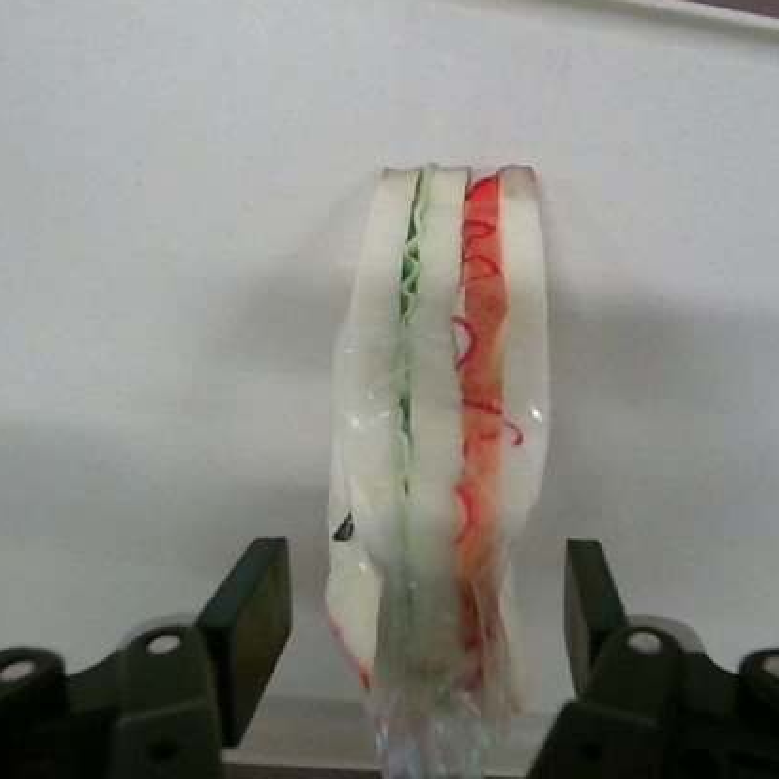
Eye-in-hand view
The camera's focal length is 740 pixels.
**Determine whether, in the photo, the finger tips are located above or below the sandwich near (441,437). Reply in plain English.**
The finger tips appear below the sandwich near (441,437) in the photo.

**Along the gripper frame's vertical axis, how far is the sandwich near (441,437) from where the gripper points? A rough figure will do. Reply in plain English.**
The TCP, moving up or down in gripper coordinates to center on the sandwich near (441,437), needs to go 3 cm up.

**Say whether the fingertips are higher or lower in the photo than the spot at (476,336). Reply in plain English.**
In the photo, the fingertips appear lower than the spot at (476,336).

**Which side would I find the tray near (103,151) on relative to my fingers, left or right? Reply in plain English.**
The side of the gripper that the tray near (103,151) is on is the left.

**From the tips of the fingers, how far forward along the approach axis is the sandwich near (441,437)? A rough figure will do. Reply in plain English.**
Only counting the approach direction, the sandwich near (441,437) is forward of the fingertip plane by 1 cm.

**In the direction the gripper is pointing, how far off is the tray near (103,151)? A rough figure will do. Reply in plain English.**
To be level with the tray near (103,151), the gripper must still advance 7 cm.

